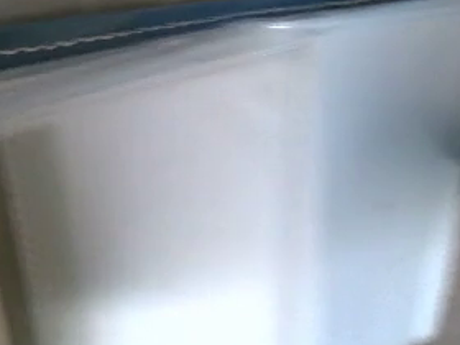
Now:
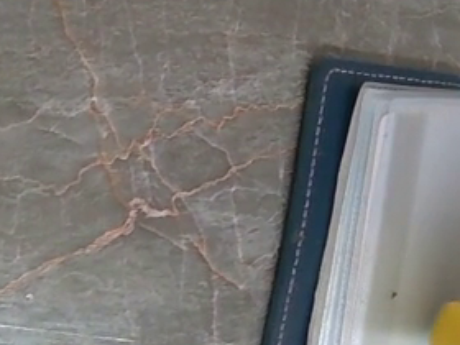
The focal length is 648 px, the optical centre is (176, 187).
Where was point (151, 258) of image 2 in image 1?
out of view
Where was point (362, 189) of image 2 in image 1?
out of view
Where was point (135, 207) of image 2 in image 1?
out of view
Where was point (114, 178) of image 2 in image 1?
out of view
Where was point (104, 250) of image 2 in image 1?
out of view
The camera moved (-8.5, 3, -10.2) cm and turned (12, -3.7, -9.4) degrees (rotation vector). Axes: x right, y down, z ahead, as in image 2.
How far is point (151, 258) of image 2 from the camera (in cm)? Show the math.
In image 1: out of view, so can't triangulate
Depth ≈ 16.9 cm
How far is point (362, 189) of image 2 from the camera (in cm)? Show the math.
In image 1: out of view, so can't triangulate
Depth ≈ 18.7 cm
